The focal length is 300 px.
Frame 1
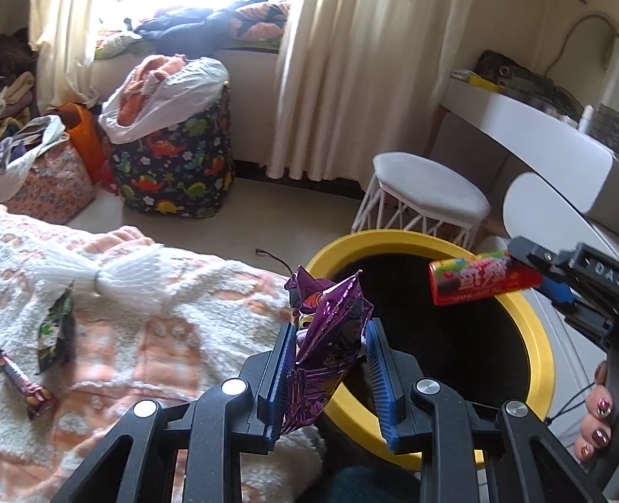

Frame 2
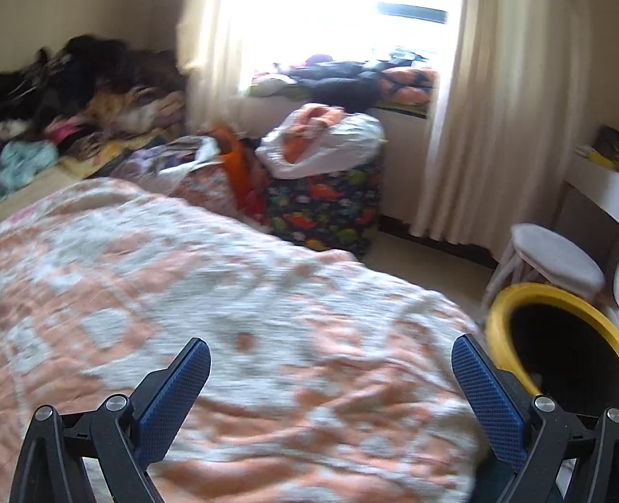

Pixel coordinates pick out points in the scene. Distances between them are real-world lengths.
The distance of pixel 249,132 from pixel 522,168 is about 1487 mm.
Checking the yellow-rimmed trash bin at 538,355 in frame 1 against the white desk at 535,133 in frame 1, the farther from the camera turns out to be the white desk.
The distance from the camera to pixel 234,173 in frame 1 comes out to 1327 mm.
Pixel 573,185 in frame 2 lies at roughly 885 mm from the camera.
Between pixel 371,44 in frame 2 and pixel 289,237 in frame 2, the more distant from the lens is pixel 371,44 in frame 2.
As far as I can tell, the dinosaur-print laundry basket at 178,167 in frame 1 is 963 mm from the camera.
